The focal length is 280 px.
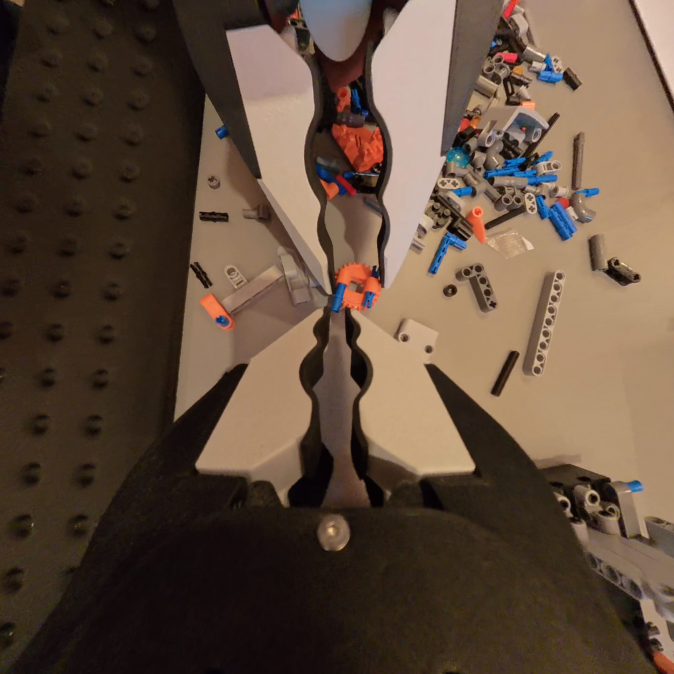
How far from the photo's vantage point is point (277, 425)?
7.3 centimetres

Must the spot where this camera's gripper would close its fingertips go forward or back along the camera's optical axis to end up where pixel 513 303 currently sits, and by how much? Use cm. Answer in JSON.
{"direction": "forward", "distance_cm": 3.3}

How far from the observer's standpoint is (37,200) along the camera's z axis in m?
0.145

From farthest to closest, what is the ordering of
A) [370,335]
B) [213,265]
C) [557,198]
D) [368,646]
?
[557,198] > [213,265] > [370,335] > [368,646]

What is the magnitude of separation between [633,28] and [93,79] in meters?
0.391

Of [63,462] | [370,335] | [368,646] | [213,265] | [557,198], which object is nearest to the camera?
[368,646]

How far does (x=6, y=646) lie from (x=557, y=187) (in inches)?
14.87

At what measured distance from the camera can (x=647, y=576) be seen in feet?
0.347

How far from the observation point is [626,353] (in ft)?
0.615

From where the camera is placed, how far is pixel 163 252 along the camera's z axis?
6.06 inches

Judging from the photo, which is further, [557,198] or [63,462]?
[557,198]

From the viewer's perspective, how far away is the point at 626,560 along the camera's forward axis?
11.5 cm

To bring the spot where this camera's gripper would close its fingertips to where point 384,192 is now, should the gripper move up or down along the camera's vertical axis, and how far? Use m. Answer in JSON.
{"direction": "up", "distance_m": 0.043}

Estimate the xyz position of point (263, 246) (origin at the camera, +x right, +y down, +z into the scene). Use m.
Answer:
(-0.045, -0.056, 0.174)

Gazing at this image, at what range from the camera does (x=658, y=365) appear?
188 mm

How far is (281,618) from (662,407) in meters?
0.263

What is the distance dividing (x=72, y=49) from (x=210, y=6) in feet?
0.482

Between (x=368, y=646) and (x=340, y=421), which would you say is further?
(x=340, y=421)

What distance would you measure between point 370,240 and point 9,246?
0.622ft

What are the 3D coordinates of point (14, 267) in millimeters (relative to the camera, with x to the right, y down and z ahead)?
(-159, -34, 139)

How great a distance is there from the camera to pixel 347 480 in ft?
0.528

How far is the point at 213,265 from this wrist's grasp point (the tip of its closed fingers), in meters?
0.081

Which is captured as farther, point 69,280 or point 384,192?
point 69,280

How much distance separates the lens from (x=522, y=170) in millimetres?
195

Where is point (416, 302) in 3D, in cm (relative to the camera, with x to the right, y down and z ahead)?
(5.0, -2.2, 17.9)

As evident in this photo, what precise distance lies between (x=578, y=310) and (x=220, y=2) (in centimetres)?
23.5

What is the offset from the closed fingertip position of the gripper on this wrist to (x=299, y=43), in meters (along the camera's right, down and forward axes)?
(-0.026, -0.185, 0.039)
